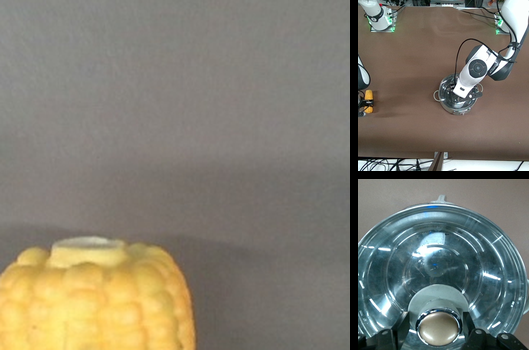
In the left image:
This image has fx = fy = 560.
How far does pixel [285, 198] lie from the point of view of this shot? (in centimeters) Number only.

17.0

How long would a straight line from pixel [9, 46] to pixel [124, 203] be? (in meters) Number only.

0.058

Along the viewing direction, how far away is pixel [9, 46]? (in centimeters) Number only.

16.4

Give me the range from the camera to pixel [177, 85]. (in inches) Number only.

6.6

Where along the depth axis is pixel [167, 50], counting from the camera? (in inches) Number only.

6.5

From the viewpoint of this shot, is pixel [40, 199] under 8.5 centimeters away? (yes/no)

No

